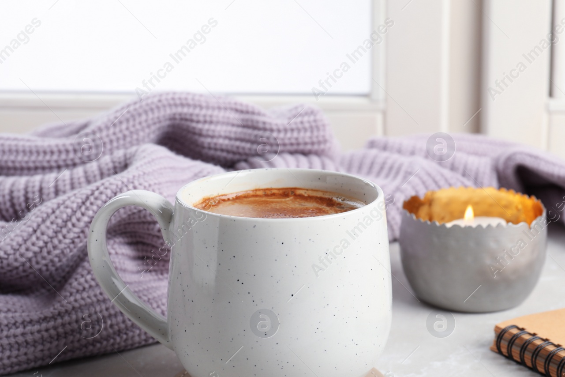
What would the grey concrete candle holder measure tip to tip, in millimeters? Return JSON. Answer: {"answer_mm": 79}
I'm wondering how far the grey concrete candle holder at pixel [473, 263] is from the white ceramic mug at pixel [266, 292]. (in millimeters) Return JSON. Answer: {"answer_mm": 167}
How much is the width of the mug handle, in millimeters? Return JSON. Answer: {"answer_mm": 39}
